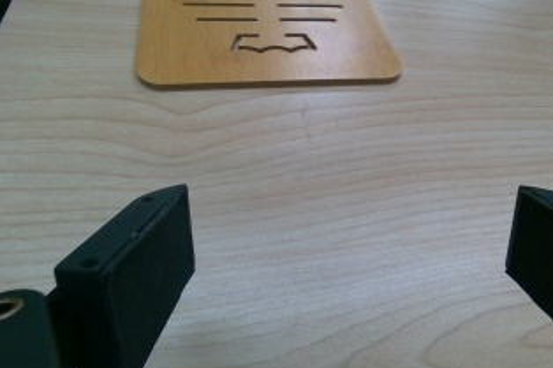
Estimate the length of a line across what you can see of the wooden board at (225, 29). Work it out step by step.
Real span ≈ 13.8 cm
Endpoints: (141, 29), (383, 29)
Span in pixels = 383 - 141 = 242 px
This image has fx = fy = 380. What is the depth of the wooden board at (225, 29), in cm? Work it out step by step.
Distance from the camera = focal length * real span / span in pixels = 380 * 13.8 / 242 = 21.7 cm
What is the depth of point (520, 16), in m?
0.272
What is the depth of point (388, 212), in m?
0.162
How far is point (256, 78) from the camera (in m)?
0.193
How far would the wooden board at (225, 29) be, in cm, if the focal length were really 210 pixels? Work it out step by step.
Distance from the camera = focal length * real span / span in pixels = 210 * 13.8 / 242 = 12.0 cm
